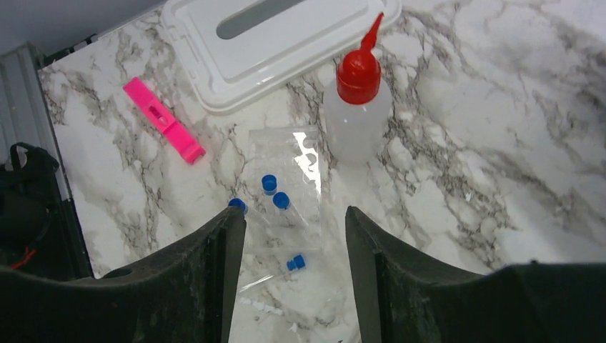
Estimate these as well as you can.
If the white lid rolls and bumps the bottle at pixel (x=359, y=93), does the bottle at pixel (x=359, y=93) get pushed left or right as the camera sees it?
A. right B. left

A

Trading the positions of the white lid and the bottle at pixel (x=359, y=93), which of them, the bottle at pixel (x=359, y=93) or the white lid, moves to the left?
A. the white lid B. the bottle

B

